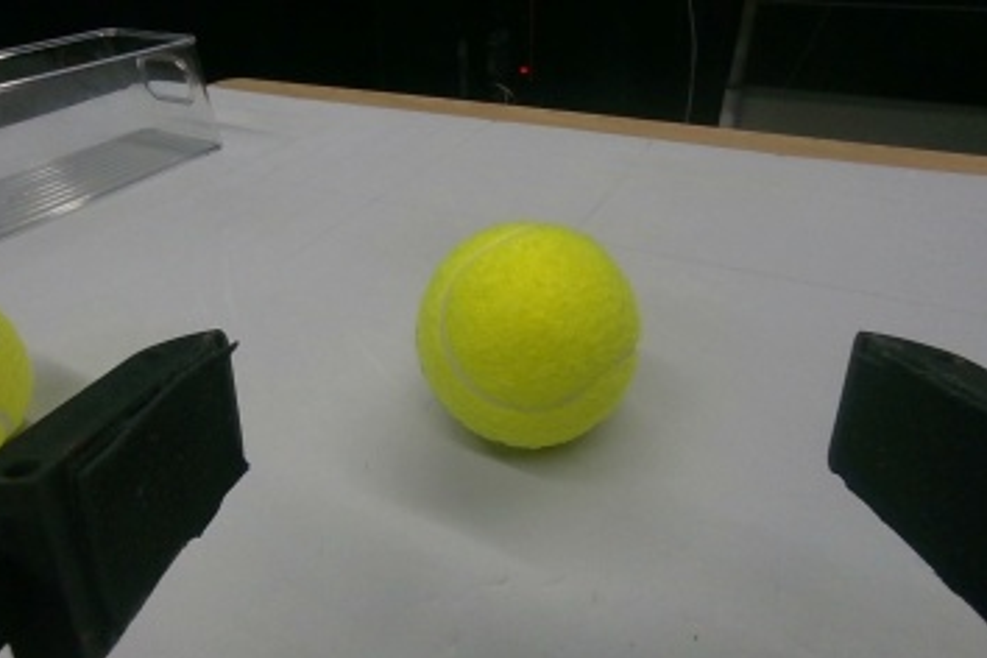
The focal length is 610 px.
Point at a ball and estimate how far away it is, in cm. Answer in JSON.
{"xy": [528, 335], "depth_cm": 15.1}
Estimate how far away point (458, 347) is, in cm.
15.8
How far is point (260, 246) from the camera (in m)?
0.307
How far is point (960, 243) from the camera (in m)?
0.285
